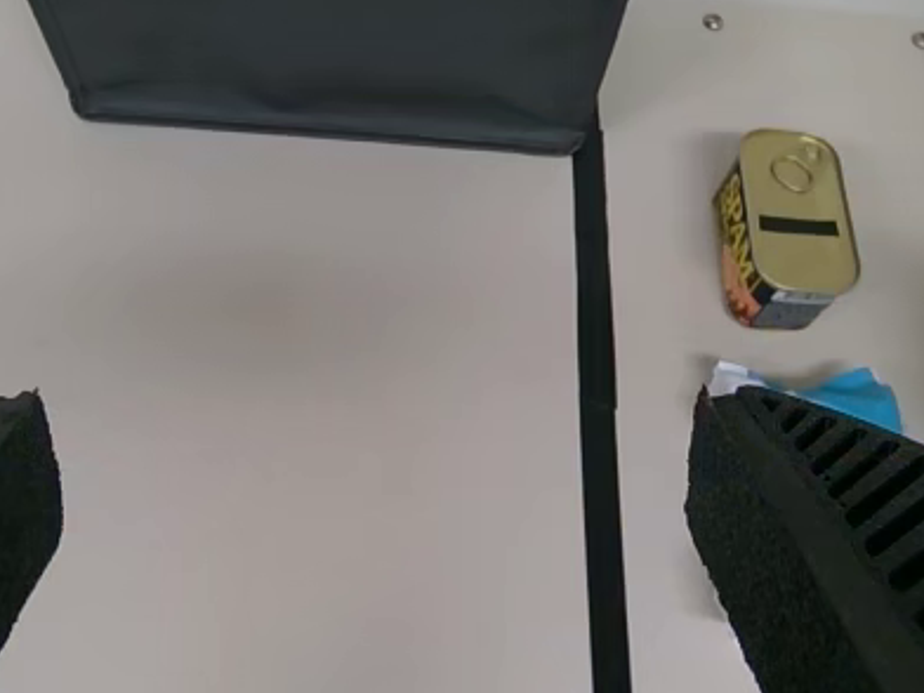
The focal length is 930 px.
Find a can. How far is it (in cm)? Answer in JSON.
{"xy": [781, 203], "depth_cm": 48.2}
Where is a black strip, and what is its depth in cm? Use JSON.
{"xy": [592, 262], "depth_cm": 50.9}
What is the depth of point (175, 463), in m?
0.446
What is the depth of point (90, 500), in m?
0.435
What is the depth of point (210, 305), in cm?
48.3
